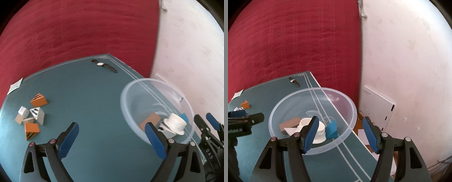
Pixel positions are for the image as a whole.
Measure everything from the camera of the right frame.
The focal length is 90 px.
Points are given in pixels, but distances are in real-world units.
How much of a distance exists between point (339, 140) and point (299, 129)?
79 millimetres

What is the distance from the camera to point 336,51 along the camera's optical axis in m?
0.656

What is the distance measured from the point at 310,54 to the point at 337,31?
297mm

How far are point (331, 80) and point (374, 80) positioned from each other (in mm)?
392

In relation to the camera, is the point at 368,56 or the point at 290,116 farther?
the point at 368,56

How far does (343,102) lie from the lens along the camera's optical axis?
252mm

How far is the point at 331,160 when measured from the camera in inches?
4.96

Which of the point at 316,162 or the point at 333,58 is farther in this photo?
the point at 333,58

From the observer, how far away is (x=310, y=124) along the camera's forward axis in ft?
0.297

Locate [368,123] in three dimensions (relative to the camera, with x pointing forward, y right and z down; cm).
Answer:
(9.3, 3.3, 3.3)

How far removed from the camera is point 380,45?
0.569 m

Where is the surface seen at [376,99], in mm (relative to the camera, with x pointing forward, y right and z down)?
(764, 342, 44)

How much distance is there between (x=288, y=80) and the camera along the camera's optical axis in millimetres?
462

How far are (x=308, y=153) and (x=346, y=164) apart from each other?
70 mm

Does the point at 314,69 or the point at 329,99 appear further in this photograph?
the point at 314,69

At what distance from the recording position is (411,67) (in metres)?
0.395

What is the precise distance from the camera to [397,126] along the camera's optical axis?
58.2cm
